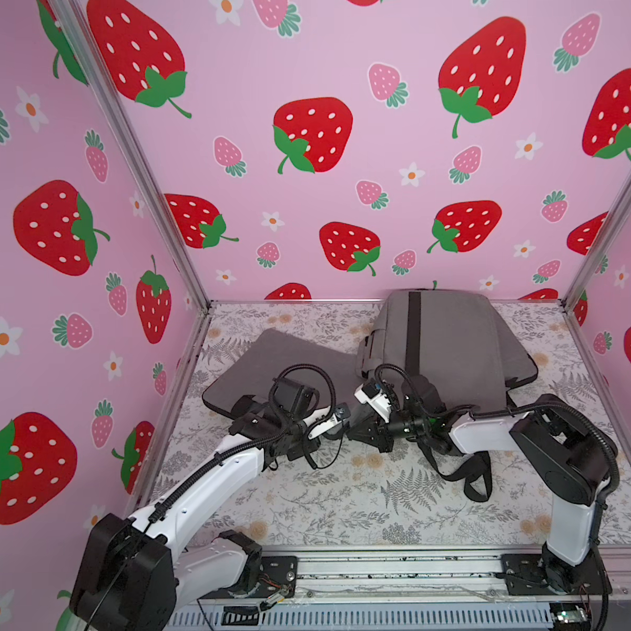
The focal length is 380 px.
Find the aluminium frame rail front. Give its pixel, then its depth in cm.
(459, 587), 74.4 cm
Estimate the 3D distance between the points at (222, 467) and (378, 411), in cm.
35.5
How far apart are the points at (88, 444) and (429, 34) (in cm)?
105.1
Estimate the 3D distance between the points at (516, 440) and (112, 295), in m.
0.853
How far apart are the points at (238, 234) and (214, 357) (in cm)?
35.9
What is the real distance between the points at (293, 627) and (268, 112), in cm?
106.6
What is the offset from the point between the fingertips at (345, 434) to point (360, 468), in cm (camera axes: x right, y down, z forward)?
3.2, 9.1, 4.0
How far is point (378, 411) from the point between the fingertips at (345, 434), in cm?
10.8
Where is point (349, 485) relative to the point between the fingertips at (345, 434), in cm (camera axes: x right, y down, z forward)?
0.7, 12.0, 1.9
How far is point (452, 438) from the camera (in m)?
0.701
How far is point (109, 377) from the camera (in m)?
0.825
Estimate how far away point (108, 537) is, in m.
0.413
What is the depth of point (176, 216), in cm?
102.8
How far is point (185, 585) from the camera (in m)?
0.498
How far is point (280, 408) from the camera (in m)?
0.651
